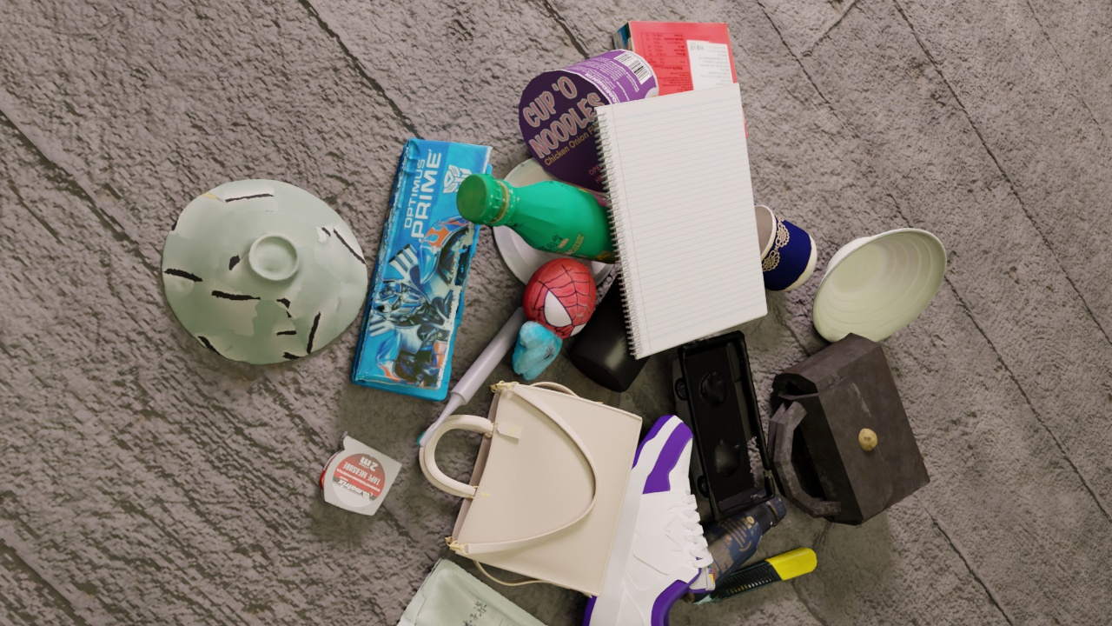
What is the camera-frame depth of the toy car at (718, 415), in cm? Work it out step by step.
Edge pixels: (703, 340), (738, 512)
Real size across the view ≈ 19.5 cm
Apparent size = √((738 − 703)² + (512 − 340)²) = 176 px
Focal length ≈ 800 px
Depth = focal length × real size ÷ apparent size = 800 × 19.5 ÷ 176 = 88.6 cm
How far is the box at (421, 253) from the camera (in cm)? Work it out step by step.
Edge pixels: (447, 141), (398, 393)
Real size across the view ≈ 24.1 cm
Apparent size = √((447 − 398)² + (393 − 141)²) = 257 px
Depth = focal length × real size ÷ apparent size = 800 × 24.1 ÷ 257 = 75.0 cm
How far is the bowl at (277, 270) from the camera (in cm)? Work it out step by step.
Edge pixels: (161, 270), (368, 270)
Real size across the view ≈ 18.1 cm
Apparent size = 368 − 161 = 207 px
Depth = focal length × real size ÷ apparent size = 800 × 18.1 ÷ 207 = 70.0 cm
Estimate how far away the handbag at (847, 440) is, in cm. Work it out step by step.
Edge pixels: (808, 356), (868, 520)
Real size across the view ≈ 20.5 cm
Apparent size = √((868 − 808)² + (520 − 356)²) = 175 px
Depth = focal length × real size ÷ apparent size = 800 × 20.5 ÷ 175 = 93.7 cm
